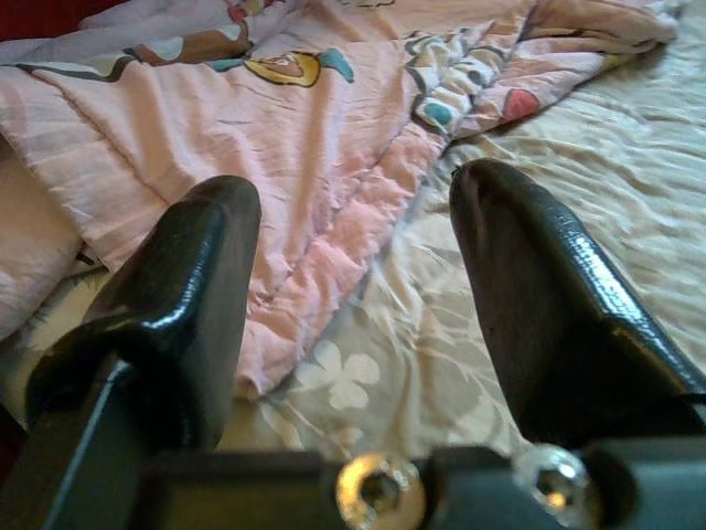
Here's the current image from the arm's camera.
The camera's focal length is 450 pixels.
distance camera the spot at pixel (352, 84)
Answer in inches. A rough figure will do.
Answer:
17in or so.
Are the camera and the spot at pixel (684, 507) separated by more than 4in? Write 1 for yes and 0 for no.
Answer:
0
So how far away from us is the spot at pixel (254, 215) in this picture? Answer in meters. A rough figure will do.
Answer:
That's 0.09m.
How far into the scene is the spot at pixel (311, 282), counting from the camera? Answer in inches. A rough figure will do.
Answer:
Its depth is about 12in.
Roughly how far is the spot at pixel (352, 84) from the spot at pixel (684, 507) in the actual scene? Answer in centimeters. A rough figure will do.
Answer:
About 44cm.
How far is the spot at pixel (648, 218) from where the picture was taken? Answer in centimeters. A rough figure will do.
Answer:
Estimated at 42cm.
